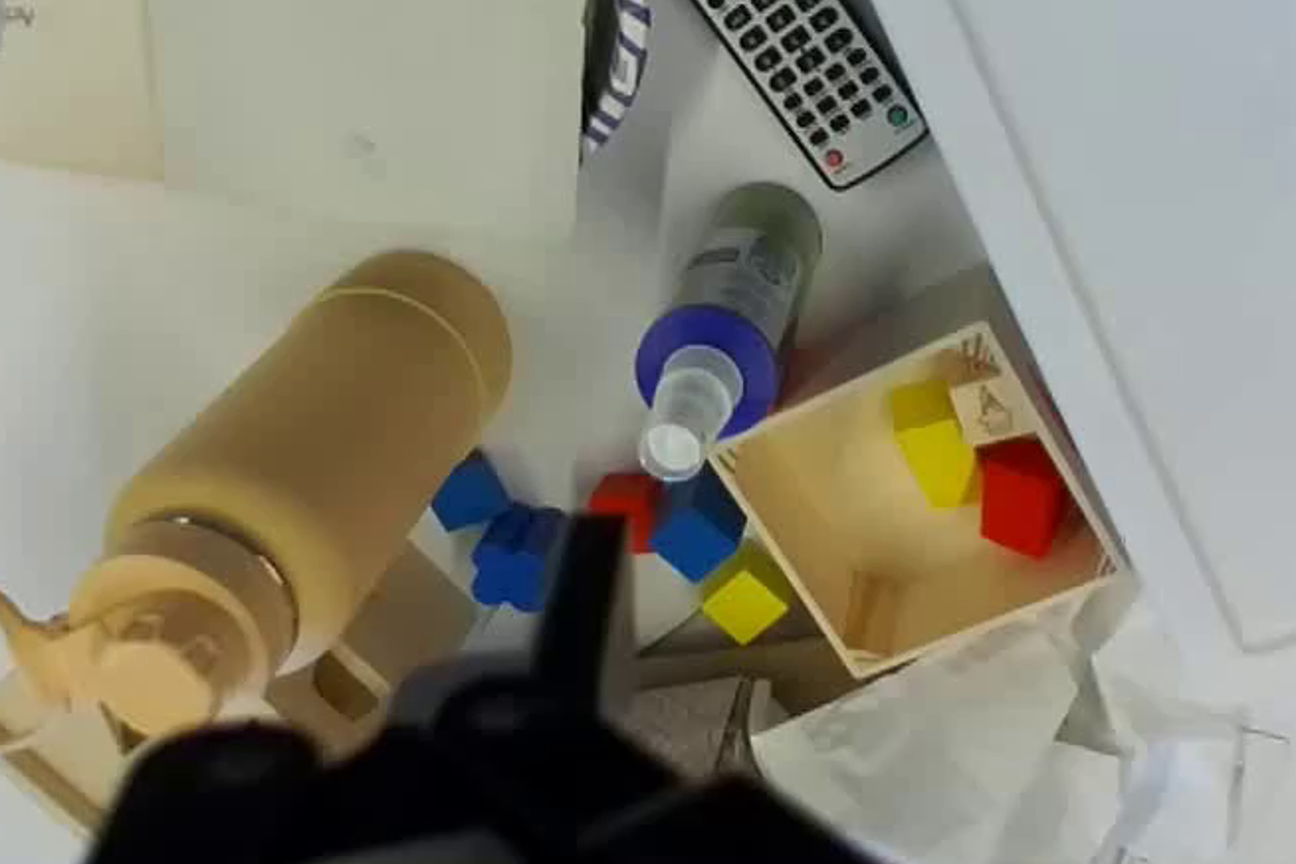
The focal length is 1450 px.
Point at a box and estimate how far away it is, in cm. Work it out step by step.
Position in the image: (898, 571)
Edge pixels: (840, 340), (974, 630)
Size in the image = √((974 − 840)² + (630 − 340)²) = 319 px
Actual size ≈ 14.4 cm
Depth = focal length × actual size / size in the image = 1450 × 14.4 / 319 = 65.5 cm
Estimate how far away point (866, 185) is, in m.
0.61
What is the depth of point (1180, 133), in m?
0.48
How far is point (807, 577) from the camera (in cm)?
65.7
